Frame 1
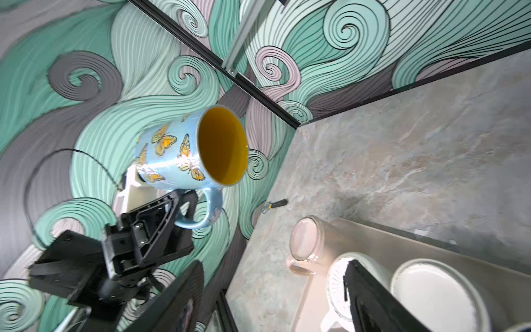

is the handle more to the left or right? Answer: left
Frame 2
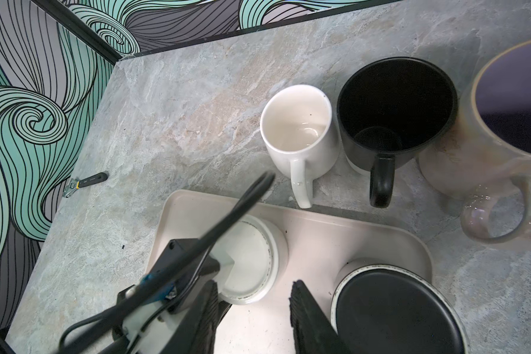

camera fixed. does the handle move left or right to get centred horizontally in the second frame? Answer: left
